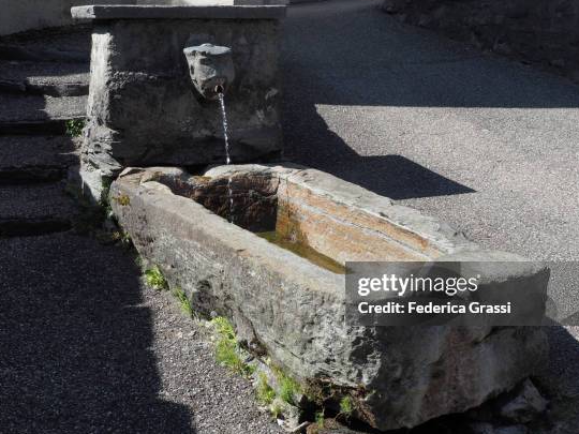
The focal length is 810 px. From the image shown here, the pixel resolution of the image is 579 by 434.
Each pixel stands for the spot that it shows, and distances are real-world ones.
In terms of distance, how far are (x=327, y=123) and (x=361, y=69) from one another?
6.40ft

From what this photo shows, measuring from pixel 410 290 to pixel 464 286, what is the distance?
236 millimetres

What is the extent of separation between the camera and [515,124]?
24.7ft

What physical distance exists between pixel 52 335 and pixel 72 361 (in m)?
0.29

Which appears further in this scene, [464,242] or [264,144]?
[264,144]

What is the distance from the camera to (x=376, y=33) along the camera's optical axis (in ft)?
34.4

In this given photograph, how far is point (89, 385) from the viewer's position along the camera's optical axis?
3597 mm

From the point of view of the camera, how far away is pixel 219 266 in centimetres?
374

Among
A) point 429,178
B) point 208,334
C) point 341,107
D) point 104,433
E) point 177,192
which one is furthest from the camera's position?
point 341,107

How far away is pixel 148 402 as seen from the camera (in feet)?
11.5

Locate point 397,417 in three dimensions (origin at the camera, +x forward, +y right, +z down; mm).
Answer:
(3108, 411, 765)

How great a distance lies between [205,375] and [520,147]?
4267mm

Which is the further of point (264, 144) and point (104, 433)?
point (264, 144)

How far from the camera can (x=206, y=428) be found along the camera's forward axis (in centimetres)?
335

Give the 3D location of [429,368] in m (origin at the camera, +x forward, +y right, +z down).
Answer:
(3.11, 0.53, 0.58)

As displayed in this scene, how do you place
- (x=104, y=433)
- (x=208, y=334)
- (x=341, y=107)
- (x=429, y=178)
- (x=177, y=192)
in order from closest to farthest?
(x=104, y=433) → (x=208, y=334) → (x=177, y=192) → (x=429, y=178) → (x=341, y=107)

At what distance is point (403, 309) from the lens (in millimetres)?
3022

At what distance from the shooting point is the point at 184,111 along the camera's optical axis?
17.6 ft

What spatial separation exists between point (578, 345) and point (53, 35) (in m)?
7.13

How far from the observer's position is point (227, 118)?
551cm

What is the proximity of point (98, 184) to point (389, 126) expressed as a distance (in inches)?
120

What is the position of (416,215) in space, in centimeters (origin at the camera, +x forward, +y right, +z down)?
(394, 62, -1)

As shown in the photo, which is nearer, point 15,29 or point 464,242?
point 464,242
